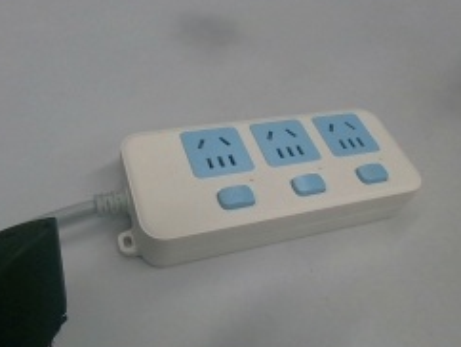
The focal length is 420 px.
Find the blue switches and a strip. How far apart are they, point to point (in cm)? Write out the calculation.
Blue switches: at (309, 187), depth ≈ 22.1 cm
Strip: at (271, 178), depth ≈ 22.4 cm
Offset across the image ≈ 2.1 cm
Depth offset = 22.4 − 22.1 = 0.3 cm
Total distance = √(offset across the image² + depth offset²) = √(2.1² + 0.3²) = 2.1 cm
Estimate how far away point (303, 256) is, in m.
0.233
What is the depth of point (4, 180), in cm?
23.3
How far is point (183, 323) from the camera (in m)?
0.200
